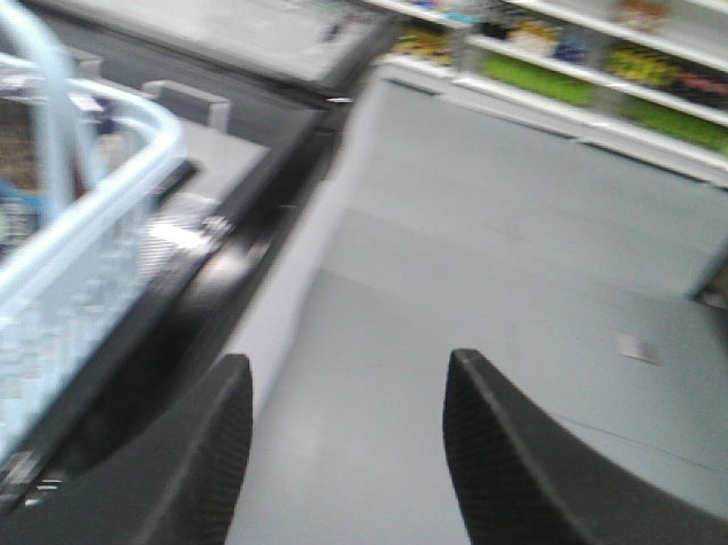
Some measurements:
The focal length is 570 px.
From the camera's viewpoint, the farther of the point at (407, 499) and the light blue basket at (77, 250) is the point at (407, 499).
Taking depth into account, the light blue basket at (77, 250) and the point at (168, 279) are 17.3 cm apart.
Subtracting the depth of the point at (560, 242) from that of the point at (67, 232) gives -228.5 cm.
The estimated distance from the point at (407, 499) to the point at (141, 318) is 107.1 cm.
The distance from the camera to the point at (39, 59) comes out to 26.2 cm.
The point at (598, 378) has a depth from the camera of 189.1 cm.
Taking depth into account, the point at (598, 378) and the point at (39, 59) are 192.2 cm apart.
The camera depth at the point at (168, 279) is 48.1 cm.
